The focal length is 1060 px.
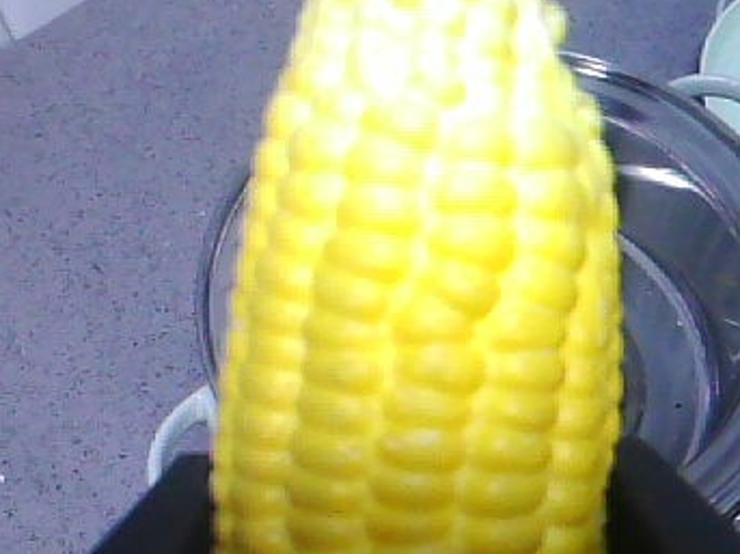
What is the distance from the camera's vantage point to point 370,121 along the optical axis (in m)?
0.10

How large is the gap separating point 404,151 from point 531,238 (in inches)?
0.55

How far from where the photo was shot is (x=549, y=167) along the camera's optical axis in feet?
0.32

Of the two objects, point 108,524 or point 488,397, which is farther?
point 108,524

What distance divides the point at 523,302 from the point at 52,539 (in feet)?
1.48

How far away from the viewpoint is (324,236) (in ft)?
0.33

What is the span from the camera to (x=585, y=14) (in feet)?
2.18

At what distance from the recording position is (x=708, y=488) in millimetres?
360

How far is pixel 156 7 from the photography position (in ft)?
2.28

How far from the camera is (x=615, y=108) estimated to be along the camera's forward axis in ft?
1.52

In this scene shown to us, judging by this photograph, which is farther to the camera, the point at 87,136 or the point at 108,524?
the point at 87,136

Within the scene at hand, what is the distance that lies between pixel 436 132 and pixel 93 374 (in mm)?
479

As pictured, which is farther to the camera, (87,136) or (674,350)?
(87,136)

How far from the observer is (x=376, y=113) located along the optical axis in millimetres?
97

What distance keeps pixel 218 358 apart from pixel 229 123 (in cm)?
26.7

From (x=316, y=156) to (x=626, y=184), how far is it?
400 millimetres

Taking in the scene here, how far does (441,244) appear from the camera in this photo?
9.6cm

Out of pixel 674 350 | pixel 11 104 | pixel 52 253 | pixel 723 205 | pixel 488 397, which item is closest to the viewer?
pixel 488 397

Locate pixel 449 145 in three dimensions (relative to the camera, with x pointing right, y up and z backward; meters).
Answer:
(0.007, 0.012, -0.097)

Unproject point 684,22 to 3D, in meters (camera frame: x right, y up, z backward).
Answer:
(0.193, 0.157, -0.654)

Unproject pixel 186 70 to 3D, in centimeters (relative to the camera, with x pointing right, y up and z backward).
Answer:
(-11.2, 12.7, -66.1)

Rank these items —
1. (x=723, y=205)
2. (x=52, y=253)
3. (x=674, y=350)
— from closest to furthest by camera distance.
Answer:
(x=723, y=205) < (x=674, y=350) < (x=52, y=253)

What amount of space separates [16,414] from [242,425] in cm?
46.8
